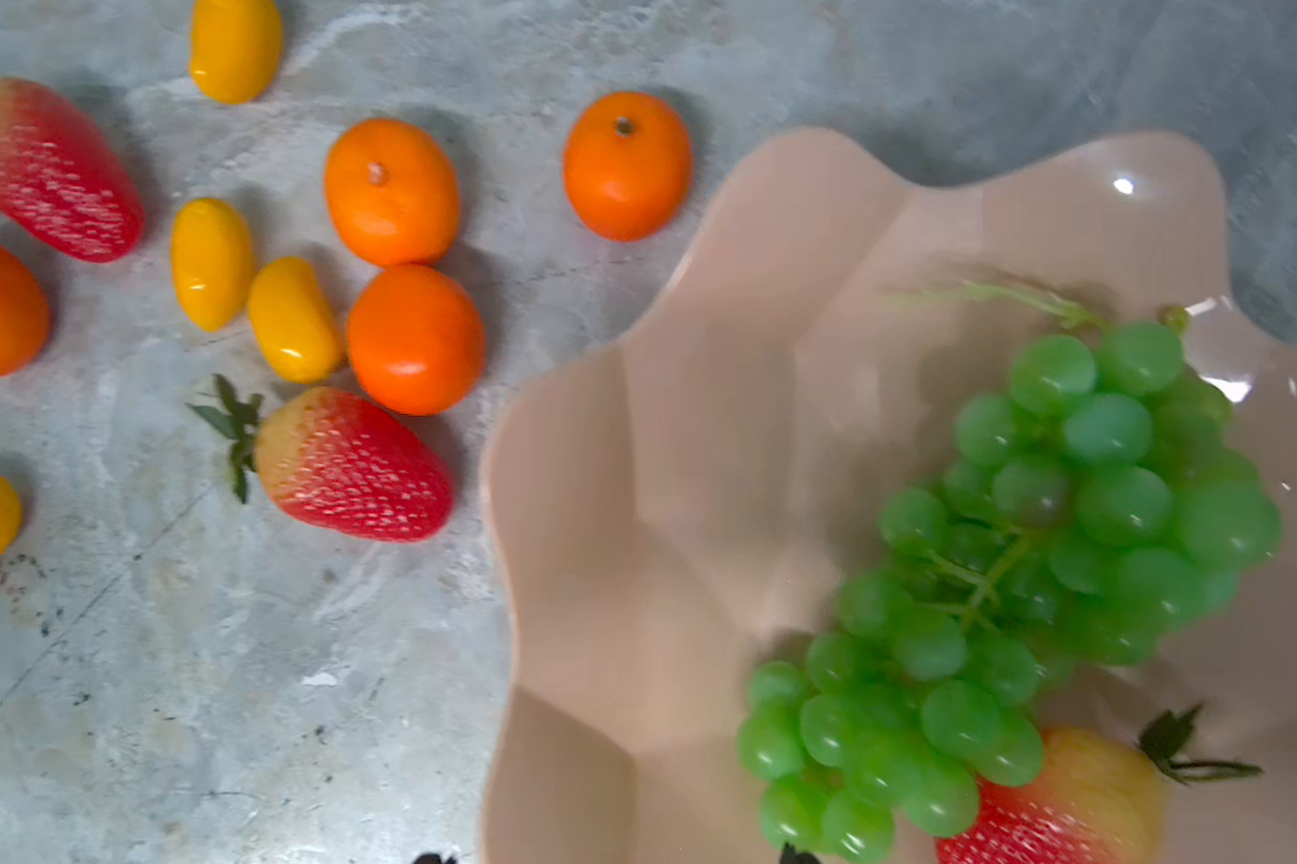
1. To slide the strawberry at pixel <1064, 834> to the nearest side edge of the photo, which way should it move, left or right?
Right
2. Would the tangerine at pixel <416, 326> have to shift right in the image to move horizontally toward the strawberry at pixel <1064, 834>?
Yes
